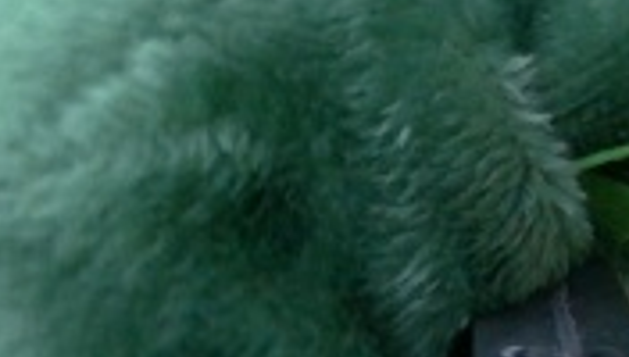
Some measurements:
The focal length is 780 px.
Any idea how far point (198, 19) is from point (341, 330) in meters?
About 0.035 metres, straight-line.

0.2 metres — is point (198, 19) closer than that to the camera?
yes

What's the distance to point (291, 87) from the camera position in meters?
The camera is 0.080 metres from point (291, 87).

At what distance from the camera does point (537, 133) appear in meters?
I'd say 0.081 metres.

